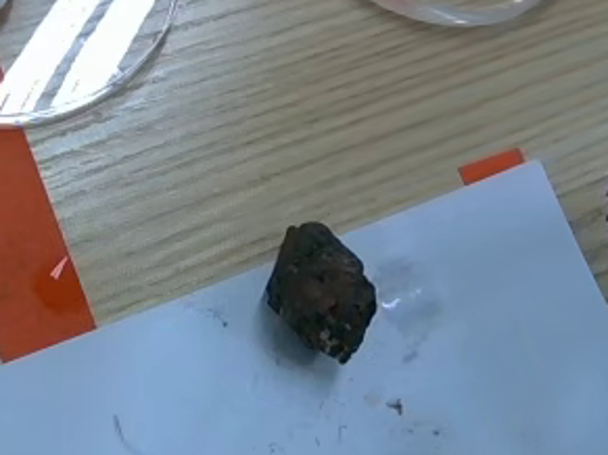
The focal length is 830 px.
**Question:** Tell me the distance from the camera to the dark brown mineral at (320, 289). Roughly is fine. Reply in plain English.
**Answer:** The dark brown mineral at (320, 289) is at a depth of 17 cm.

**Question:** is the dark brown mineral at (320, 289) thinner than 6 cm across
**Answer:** Yes

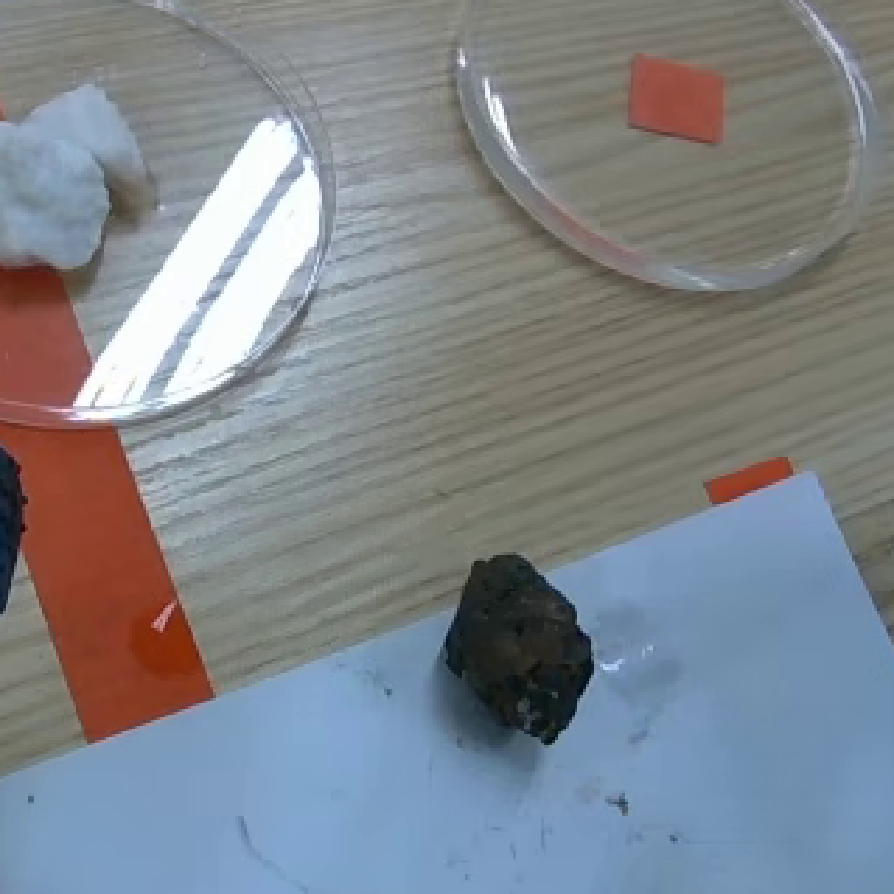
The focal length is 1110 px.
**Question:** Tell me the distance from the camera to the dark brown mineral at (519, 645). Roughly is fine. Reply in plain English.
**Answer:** The dark brown mineral at (519, 645) is at a depth of 16 cm.

